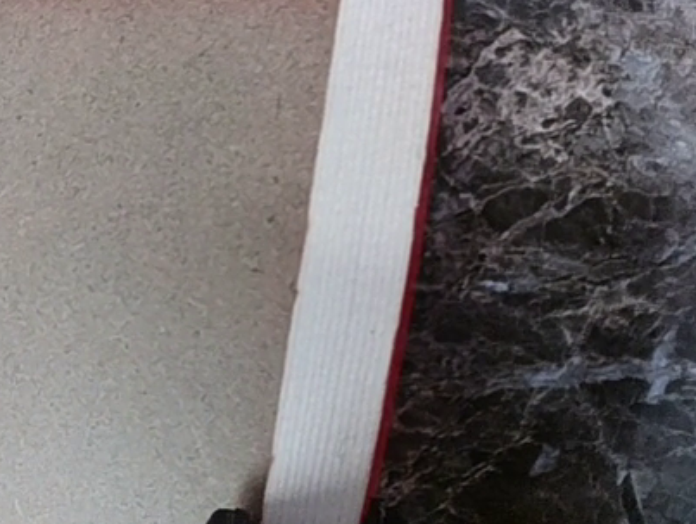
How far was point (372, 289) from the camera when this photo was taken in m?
0.09

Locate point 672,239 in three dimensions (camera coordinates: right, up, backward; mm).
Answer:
(57, 3, -94)

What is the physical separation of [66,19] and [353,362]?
0.09 m

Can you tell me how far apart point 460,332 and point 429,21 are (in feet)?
0.17

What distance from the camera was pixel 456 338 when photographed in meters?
0.10

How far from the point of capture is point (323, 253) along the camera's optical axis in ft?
0.30

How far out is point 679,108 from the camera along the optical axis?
3.66 inches

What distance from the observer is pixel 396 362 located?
3.54 inches

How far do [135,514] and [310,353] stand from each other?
5.0 centimetres

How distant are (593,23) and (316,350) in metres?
0.07

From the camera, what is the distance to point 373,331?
0.09 m

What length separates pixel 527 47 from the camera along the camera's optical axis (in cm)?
9.8

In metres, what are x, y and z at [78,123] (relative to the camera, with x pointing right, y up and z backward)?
(-0.052, 0.027, -0.104)

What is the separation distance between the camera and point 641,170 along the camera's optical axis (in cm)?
9.5

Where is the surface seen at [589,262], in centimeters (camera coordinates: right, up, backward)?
(4.2, 0.0, -9.7)

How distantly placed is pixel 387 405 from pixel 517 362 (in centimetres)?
2.6

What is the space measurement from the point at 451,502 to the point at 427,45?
0.08 metres

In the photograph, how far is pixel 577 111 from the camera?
0.317ft
